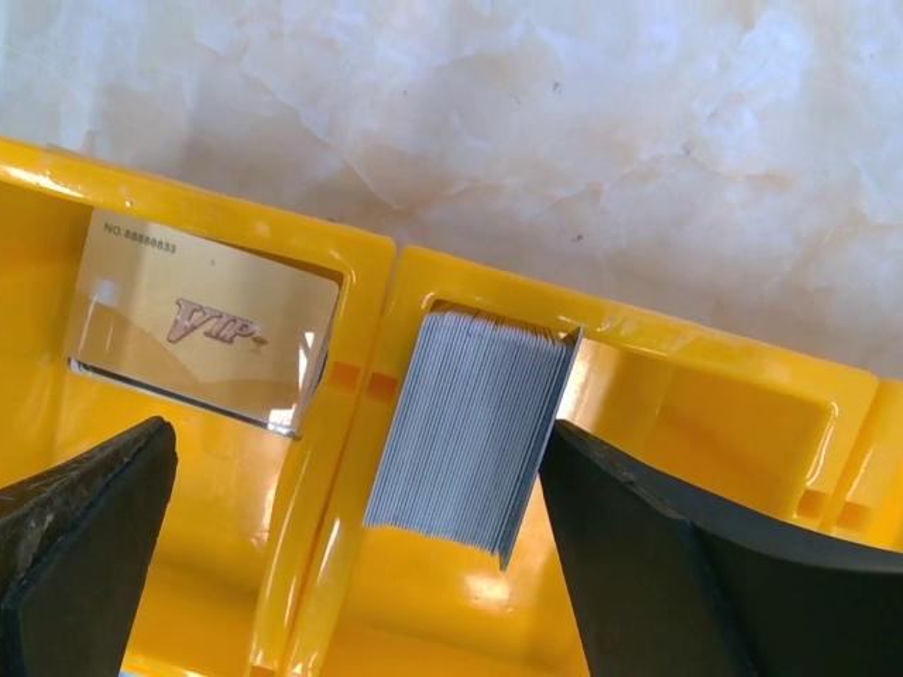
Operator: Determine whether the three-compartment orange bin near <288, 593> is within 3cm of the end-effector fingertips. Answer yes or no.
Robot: No.
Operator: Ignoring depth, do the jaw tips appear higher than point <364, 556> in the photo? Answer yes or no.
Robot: Yes.
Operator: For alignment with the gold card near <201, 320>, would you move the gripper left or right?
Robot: Left!
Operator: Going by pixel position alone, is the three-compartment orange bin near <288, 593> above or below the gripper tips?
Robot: In the photo, the three-compartment orange bin near <288, 593> is below the gripper tips.
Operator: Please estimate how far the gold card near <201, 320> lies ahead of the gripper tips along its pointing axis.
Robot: Close to 0.058m.
